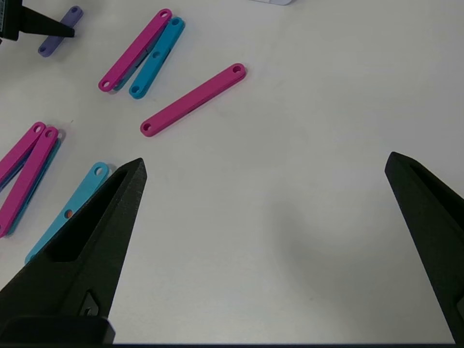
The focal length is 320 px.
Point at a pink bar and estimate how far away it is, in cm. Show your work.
Location: (232, 75)
Endpoints: (142, 133), (244, 67)
Size in the image = √((244 − 142)² + (133 − 67)²) = 121 px
Physical size ≈ 12.8 cm
Depth = focal length × physical size ÷ size in the image = 320 × 12.8 ÷ 121 = 33.9 cm
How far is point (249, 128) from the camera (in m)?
0.310
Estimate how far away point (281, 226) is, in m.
0.266
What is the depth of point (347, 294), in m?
0.235
